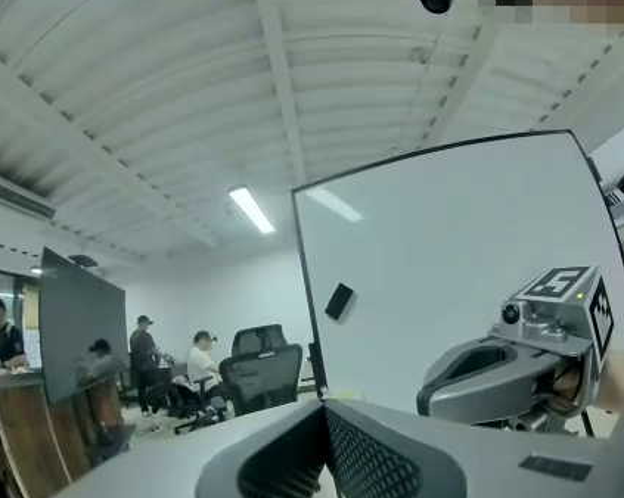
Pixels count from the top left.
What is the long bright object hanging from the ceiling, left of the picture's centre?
A ceiling light
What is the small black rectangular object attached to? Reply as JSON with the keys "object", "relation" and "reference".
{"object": "small black rectangular object", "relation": "on", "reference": "whiteboard"}
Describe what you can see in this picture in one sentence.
Your gripper's jaws are at the bottom of a view of a white-ceilinged office, with a second grey gripper bearing black-and-white markers in front of a large whiteboard, and people, office chairs and a big dark screen to the left.
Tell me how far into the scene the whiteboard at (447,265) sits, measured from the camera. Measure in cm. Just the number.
62.2
